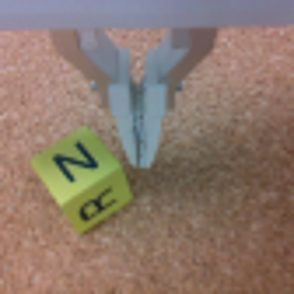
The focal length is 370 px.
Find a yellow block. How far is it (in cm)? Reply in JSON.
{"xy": [85, 180], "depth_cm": 17.3}
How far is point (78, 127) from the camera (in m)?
0.24
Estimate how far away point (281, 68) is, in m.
0.24
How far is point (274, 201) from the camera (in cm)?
19.0
